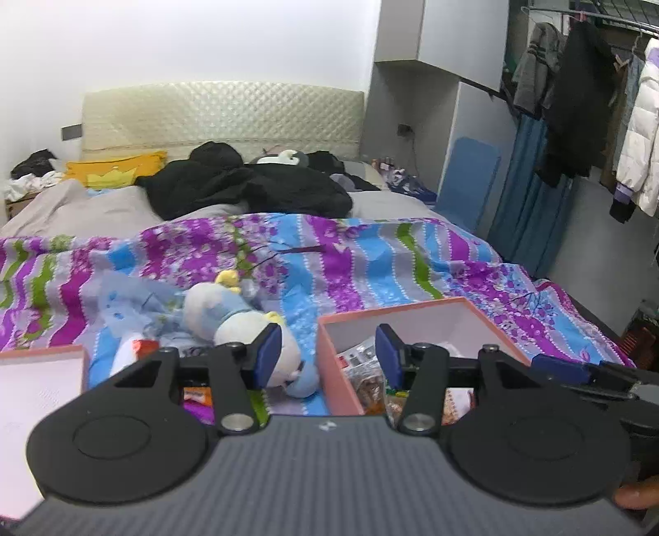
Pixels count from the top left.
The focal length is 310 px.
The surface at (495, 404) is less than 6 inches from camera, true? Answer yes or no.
Yes.
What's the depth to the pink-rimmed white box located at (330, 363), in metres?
0.430 metres.
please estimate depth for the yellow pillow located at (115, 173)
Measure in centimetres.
126.0 centimetres.
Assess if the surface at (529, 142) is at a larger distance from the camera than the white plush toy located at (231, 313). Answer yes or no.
Yes.
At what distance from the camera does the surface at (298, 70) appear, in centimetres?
170.4 centimetres.
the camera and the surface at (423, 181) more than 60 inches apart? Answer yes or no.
Yes.
